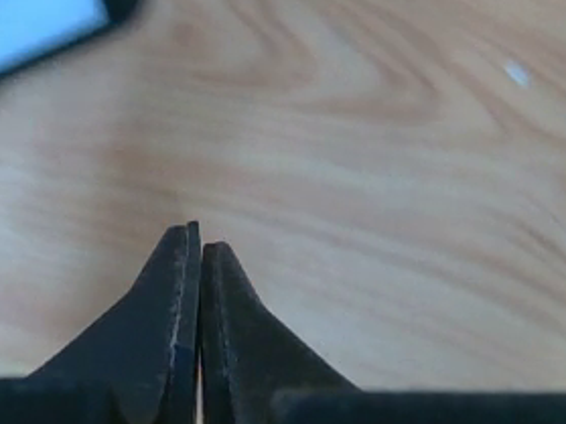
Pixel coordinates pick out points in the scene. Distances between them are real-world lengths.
Can you estimate how far the spot at [183, 55] is from the spot at [556, 382]? Answer: Straight line: 114 millimetres.
What's the depth of the table at pixel [455, 171] in this frame? Answer: It's 179 millimetres away.
Are the camera and the spot at [368, 266] separated by more than 110 millimetres? Return a boolean. Answer: True
Find the depth of the spot at [199, 264]. Answer: It's 127 millimetres away.
Find the distance between the table at pixel [455, 171] and the spot at [534, 418]. Answer: My estimate is 147 millimetres.
